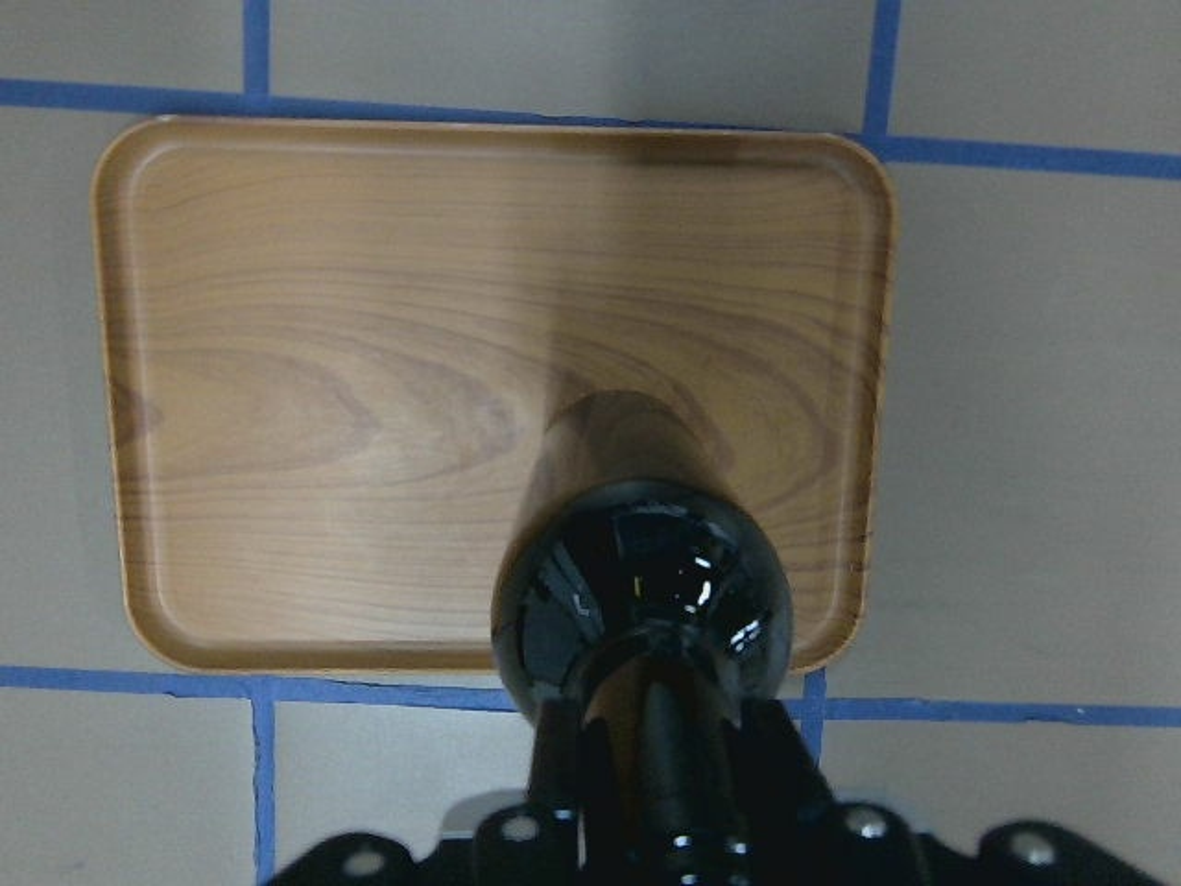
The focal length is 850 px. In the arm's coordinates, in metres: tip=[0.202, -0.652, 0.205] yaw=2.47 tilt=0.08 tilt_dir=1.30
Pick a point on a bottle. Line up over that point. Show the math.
Bottle: pixel (646, 600)
Spot straight below the gripper: (610, 498)
Offset right in the image ~ 0.000 m
Offset up in the image ~ 0.021 m (measured parallel to the ground, though from here the point appears below the landing spot)
Image right, in the arm's axes = (cos(yaw), sin(yaw)) = (cos(2.47), sin(2.47)) = (-0.783, 0.622)
Image up, in the arm's axes = (-sin(yaw), cos(yaw)) = (-0.622, -0.783)
Move = offset right * image right + offset up * image up = 0.000 * (-0.783, 0.622) + 0.021 * (-0.622, -0.783) = (-0.013, -0.016) m
Goal = tip + move = (0.202, -0.652) + (-0.013, -0.016) = (0.189, -0.668) m
Length of the move = sqrt((-0.013)**2 + (-0.016)**2) = 0.021 m
Lined up already (within 0.02 m)? 0.021 >= 0.02, so no
